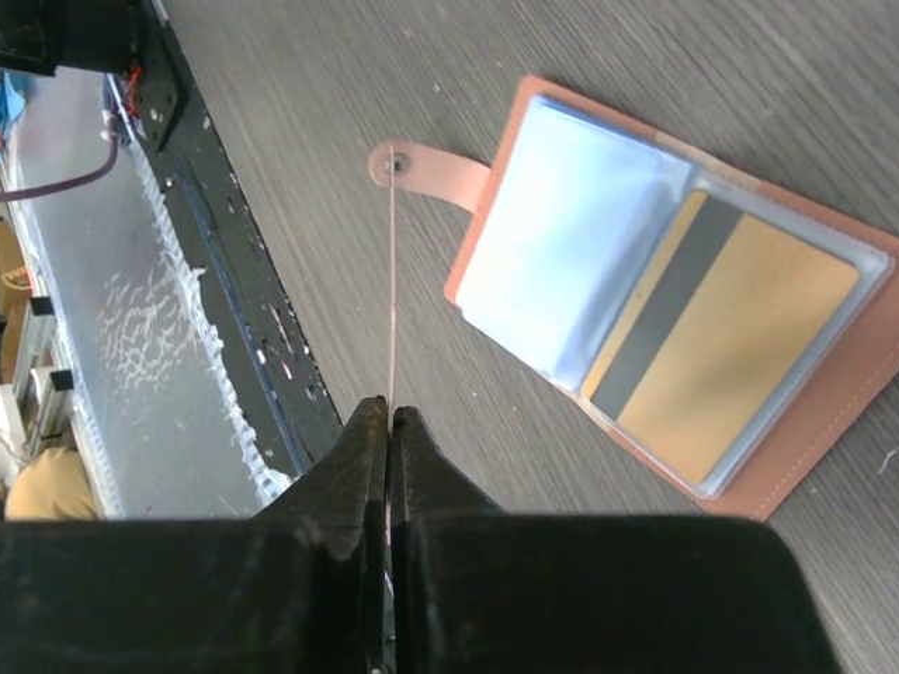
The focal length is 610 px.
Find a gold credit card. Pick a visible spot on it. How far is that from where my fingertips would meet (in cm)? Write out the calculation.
Where the fingertips would meet: pixel (390, 418), depth ≈ 14.9 cm
Gold credit card: pixel (739, 294), depth ≈ 18.7 cm
Forward = object depth - fingertip depth = 18.7 - 14.9 = 3.8 cm
Right of the fingertips ≈ 10.7 cm
Down from the fingertips ≈ -3.4 cm
Straight-line distance = √(forward² + right² + down²) = √(3.8² + 10.7² + (-3.4)²) = 11.9 cm
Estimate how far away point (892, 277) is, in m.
0.165
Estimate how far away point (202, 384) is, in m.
0.505
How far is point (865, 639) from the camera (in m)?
0.185
